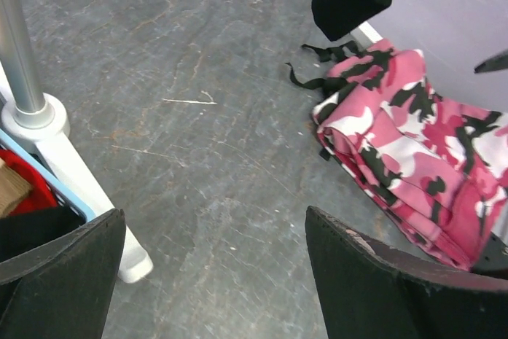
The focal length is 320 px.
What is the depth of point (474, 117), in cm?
49.9
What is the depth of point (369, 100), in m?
0.42
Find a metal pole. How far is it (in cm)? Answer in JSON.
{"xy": [19, 51], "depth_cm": 22.6}
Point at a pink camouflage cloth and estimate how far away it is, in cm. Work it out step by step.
Pixel: (426, 149)
Edges: (333, 93), (503, 203)
Span in the image = sqrt((503 - 333)**2 + (203 - 93)**2) = 202 px
Real span ~ 29.9 cm
Depth = focal length * real span / span in the image = 320 * 29.9 / 202 = 47.4 cm
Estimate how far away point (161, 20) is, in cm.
44.2
